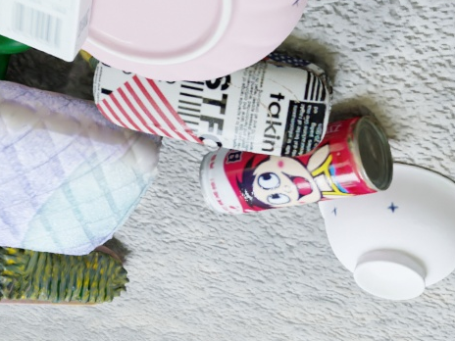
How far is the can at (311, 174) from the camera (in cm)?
65.6
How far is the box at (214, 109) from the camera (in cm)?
63.2
